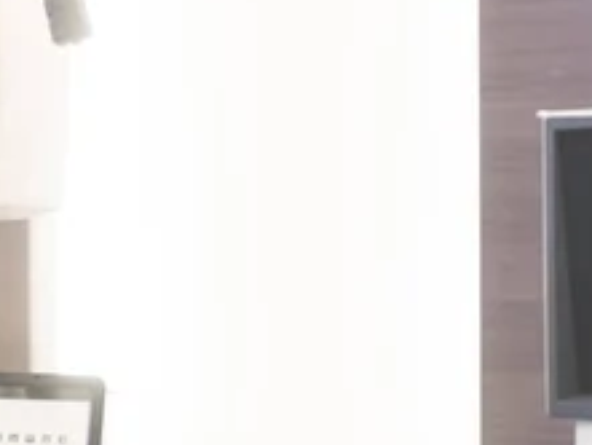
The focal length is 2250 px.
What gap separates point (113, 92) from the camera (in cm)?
404

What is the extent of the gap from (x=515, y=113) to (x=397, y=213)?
0.33 m

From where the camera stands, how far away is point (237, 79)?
3.84 m

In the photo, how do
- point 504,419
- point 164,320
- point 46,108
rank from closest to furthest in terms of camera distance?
point 46,108
point 504,419
point 164,320

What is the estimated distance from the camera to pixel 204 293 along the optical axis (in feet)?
12.8

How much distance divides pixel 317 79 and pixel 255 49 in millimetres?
155

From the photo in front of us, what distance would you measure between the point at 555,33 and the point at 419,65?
323mm

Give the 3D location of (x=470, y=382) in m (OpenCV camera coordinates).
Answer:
(0.27, 0.25, 3.50)

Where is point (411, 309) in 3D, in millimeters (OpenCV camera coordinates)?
(184, 139, 3578)

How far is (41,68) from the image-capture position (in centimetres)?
189

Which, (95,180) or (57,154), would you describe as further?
(95,180)

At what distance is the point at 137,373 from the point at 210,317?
195 mm

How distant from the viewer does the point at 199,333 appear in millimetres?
3921

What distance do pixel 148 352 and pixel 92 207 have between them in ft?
0.97

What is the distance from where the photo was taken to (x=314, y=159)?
12.2 feet

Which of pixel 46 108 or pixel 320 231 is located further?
pixel 320 231

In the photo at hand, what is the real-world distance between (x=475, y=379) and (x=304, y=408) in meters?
0.38

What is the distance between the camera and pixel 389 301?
3.61m

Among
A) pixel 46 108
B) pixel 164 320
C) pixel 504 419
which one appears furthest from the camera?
pixel 164 320

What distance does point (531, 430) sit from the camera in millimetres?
3339

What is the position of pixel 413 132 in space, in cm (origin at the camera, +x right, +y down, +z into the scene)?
(19, -14, 358)

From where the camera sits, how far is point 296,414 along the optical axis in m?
3.77

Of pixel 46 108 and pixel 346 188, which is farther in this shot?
pixel 346 188
